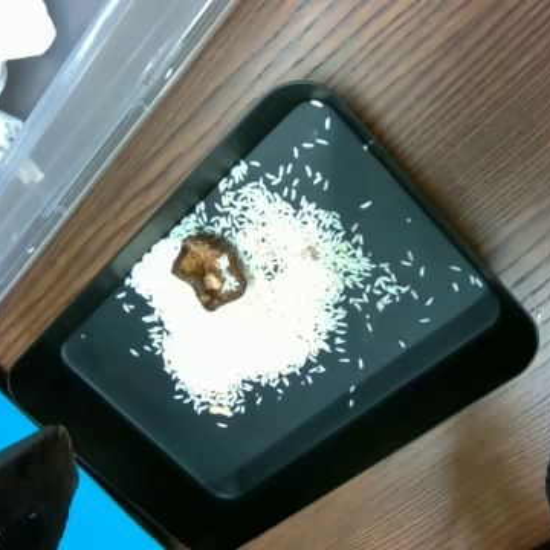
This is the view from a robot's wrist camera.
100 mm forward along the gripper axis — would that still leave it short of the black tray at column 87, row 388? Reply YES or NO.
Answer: YES
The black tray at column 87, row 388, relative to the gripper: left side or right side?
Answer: left
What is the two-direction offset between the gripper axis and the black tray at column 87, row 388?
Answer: left: 155 mm, down: 145 mm
